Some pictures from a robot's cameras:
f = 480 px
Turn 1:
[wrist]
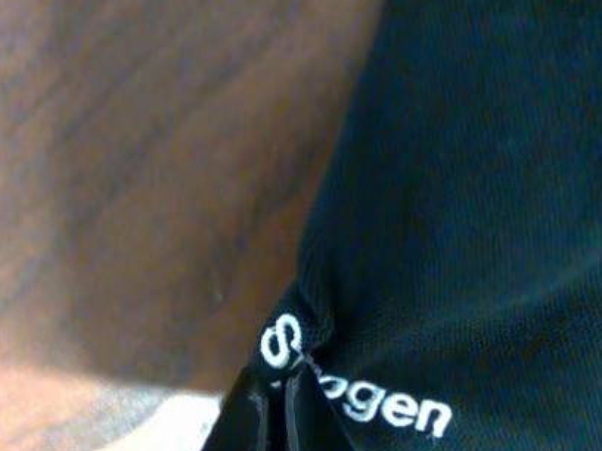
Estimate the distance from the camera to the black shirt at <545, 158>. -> The black shirt at <545, 158> sits about 9.7 cm away.
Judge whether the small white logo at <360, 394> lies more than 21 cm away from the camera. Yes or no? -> No.
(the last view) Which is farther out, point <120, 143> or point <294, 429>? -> Point <120, 143> is deeper.
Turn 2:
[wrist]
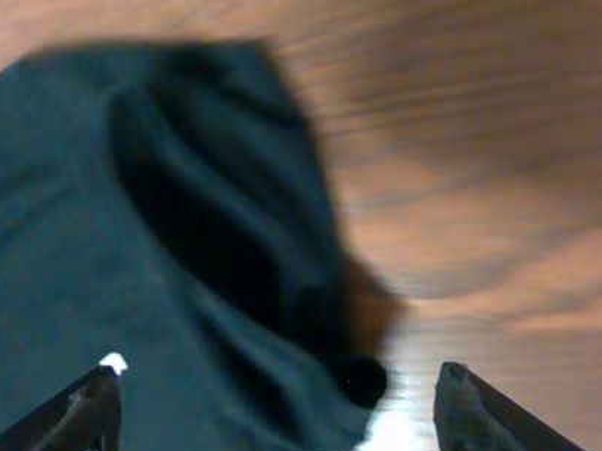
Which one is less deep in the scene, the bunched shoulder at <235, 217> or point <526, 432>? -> Point <526, 432> is nearer.
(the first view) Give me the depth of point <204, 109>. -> Estimated at 9.3 cm.
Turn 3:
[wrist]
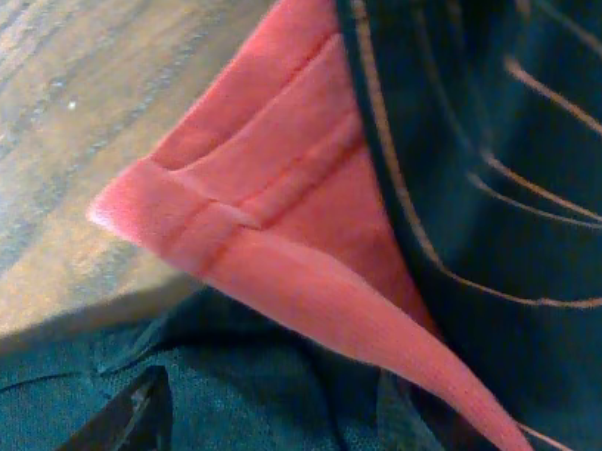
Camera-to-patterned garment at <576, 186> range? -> Approximately 8.7 cm.
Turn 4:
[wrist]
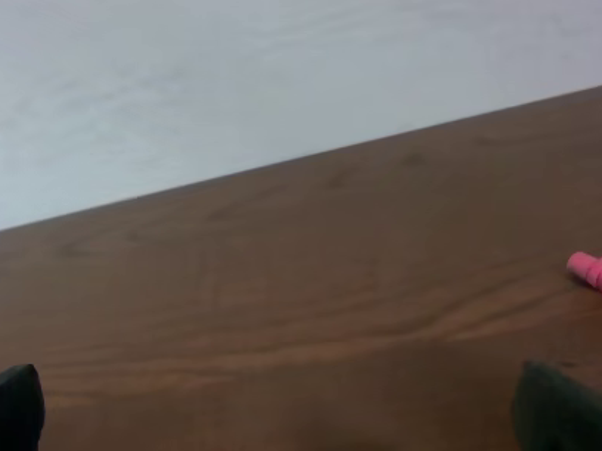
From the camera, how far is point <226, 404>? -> Maybe 30.7 cm.
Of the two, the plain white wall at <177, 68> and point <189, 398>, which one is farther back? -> The plain white wall at <177, 68> is more distant.
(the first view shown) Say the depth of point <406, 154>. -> Maybe 9.7 cm.
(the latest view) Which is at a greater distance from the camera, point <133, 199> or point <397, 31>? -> Point <133, 199>, it's more distant.
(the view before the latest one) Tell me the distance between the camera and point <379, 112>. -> It's 9.4 cm away.
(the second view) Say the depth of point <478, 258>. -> About 17.5 cm.
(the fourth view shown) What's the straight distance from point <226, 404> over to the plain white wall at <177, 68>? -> Roughly 39.4 cm.
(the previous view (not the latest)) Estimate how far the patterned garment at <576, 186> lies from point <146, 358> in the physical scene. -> approx 9.9 cm
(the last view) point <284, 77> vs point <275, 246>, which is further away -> Point <284, 77> is the more distant one.
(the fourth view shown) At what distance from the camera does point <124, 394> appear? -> It's roughly 33.5 cm from the lens.
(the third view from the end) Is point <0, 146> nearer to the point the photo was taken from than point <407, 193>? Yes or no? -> No.
